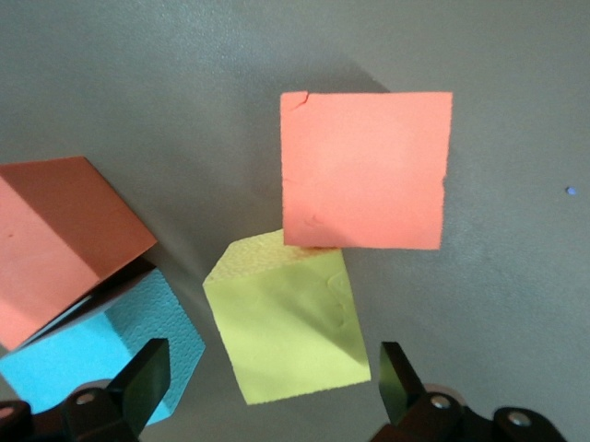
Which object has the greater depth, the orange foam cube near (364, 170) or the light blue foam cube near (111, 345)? the light blue foam cube
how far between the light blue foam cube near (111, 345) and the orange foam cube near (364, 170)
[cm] 13.3 cm
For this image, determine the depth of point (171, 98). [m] 0.188 m
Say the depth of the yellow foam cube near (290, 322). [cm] 15.1 cm
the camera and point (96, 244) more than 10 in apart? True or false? false
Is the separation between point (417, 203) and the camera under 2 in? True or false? false
